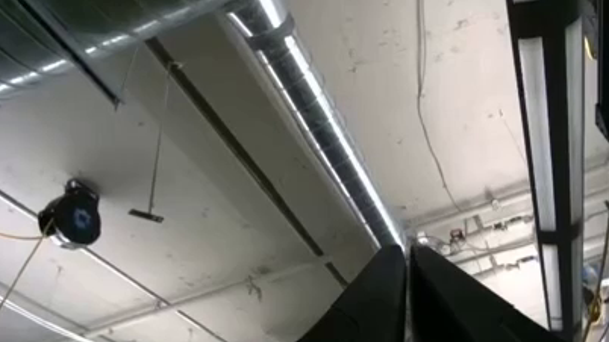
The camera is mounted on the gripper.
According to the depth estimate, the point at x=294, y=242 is 2.95 meters from the camera.
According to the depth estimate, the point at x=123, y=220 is 2.80 meters from the camera.
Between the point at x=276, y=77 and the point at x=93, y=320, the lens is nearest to the point at x=276, y=77.
